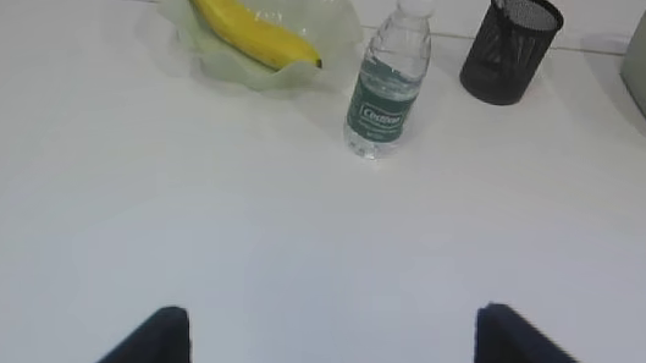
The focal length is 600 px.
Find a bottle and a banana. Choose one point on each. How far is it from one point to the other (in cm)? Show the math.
Bottle: pixel (393, 66), depth ≈ 53.0 cm
Banana: pixel (275, 45), depth ≈ 63.9 cm
Gap in the image plane ≈ 12.1 cm
Depth gap = 63.9 - 53.0 = 10.9 cm
Straight-line distance = √(gap in the image plane² + depth gap²) = √(12.1² + 10.9²) = 16.3 cm
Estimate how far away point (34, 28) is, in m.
0.64
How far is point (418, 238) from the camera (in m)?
0.54
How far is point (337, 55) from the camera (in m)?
0.69
